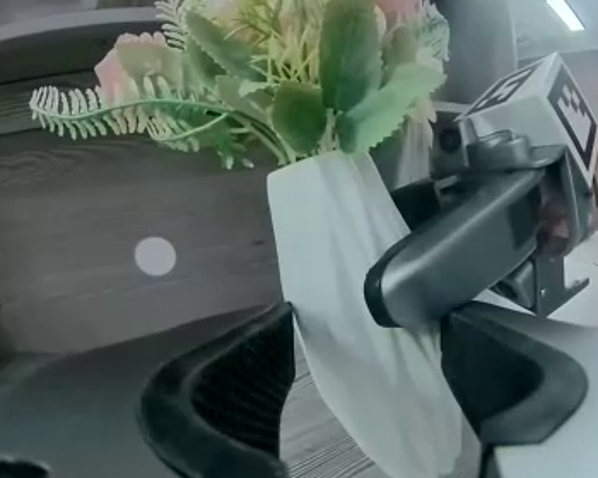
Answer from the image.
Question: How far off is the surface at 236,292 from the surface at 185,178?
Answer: 16.4 centimeters

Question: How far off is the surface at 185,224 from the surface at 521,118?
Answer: 34.0 centimeters

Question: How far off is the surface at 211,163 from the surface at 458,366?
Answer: 30.0 centimeters

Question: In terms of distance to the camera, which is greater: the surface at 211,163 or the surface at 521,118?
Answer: the surface at 211,163

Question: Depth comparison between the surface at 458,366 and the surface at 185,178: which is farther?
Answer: the surface at 185,178

